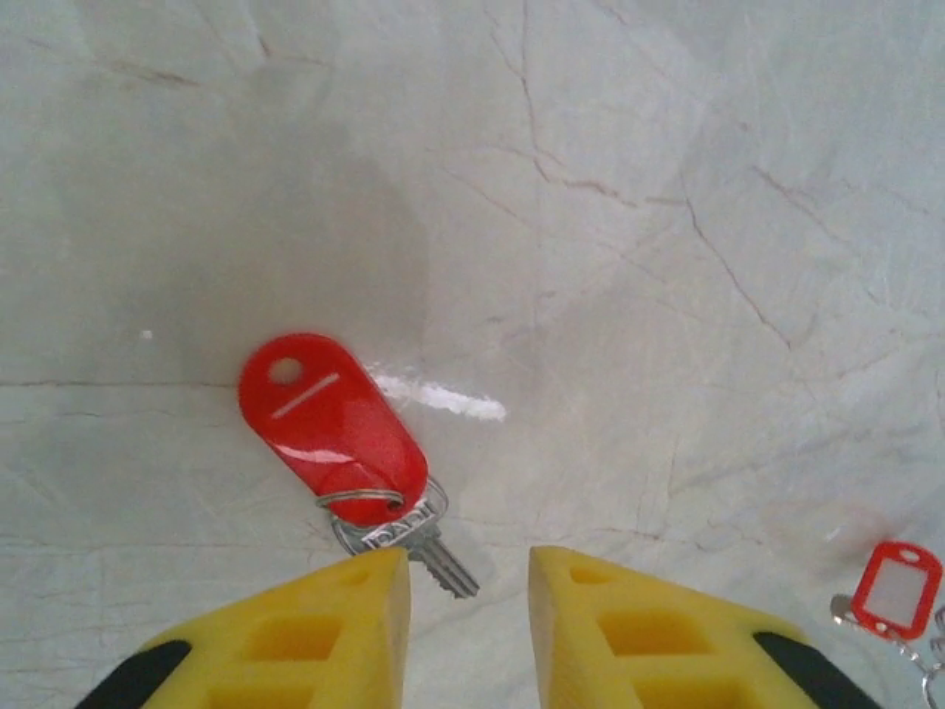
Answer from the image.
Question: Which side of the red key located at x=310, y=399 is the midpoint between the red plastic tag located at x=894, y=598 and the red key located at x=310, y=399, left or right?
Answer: right

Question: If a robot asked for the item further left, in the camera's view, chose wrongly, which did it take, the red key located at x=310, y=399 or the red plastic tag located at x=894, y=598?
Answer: the red plastic tag

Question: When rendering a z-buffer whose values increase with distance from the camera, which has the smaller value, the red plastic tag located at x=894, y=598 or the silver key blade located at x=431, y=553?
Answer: the silver key blade

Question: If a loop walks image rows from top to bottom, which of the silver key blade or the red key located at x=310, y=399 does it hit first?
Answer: the red key

